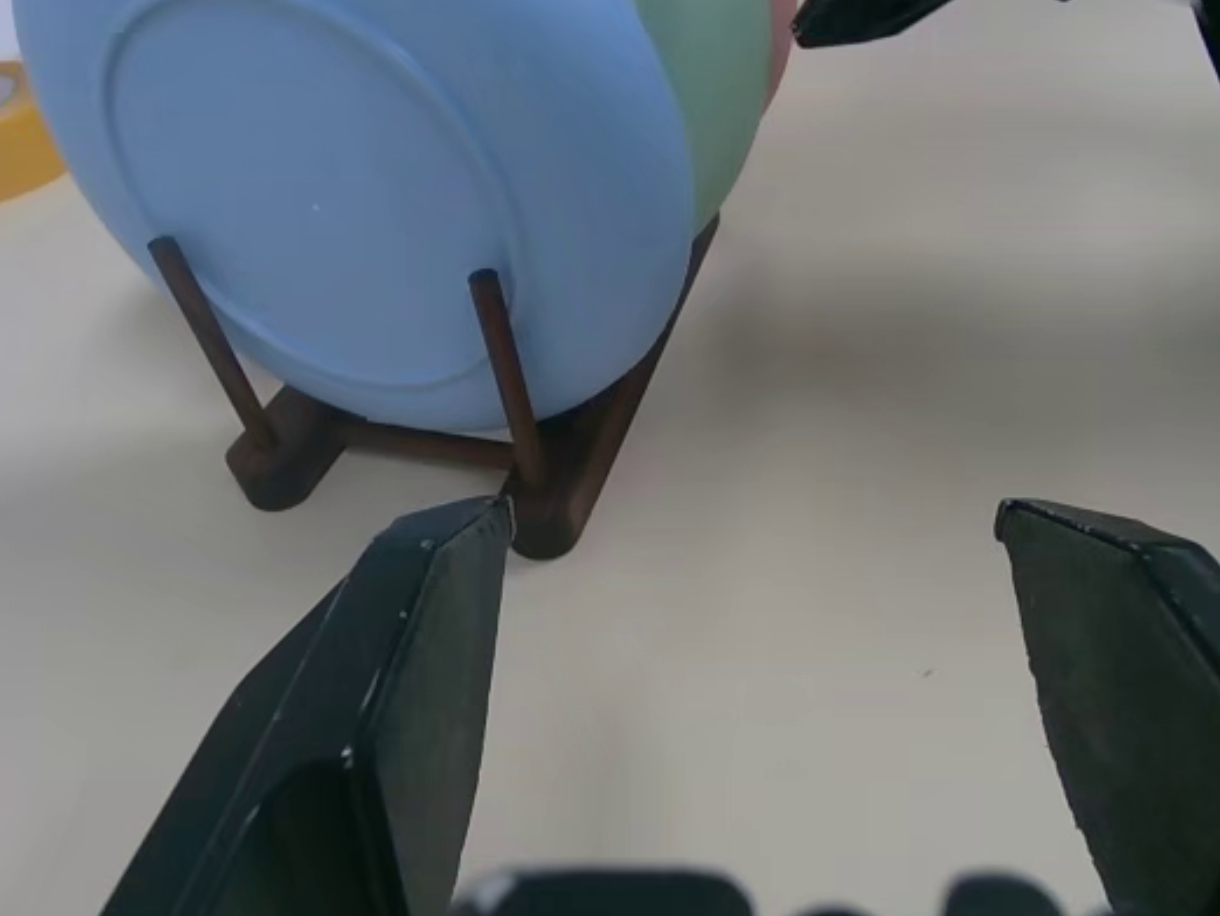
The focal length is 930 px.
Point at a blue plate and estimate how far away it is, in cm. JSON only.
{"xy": [370, 92], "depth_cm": 19.4}
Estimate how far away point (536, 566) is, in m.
0.266
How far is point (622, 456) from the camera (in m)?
0.295
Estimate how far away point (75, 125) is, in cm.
21.9
